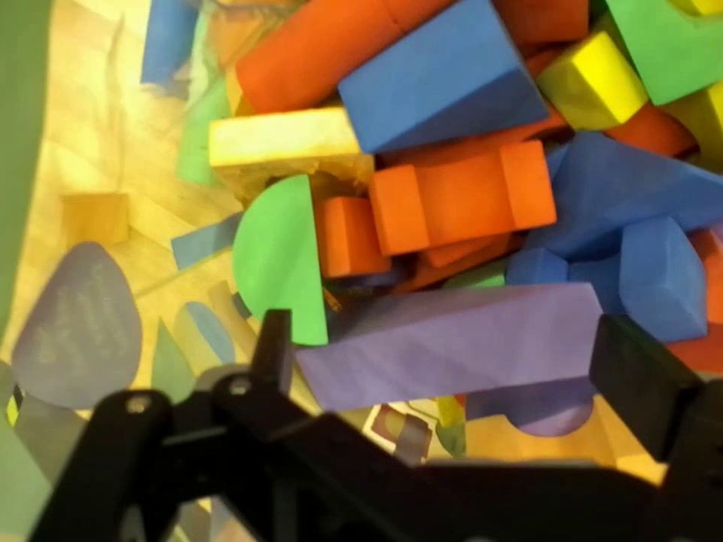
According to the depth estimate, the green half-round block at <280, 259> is 25.4 cm from the camera.
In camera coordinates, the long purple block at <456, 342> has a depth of 25.9 cm.
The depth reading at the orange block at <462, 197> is 24.9 cm.
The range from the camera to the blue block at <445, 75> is 22.7 cm.
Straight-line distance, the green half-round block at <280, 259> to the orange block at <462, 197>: 8.7 cm.
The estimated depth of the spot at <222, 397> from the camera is 10.8 cm.
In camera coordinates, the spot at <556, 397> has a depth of 25.6 cm.
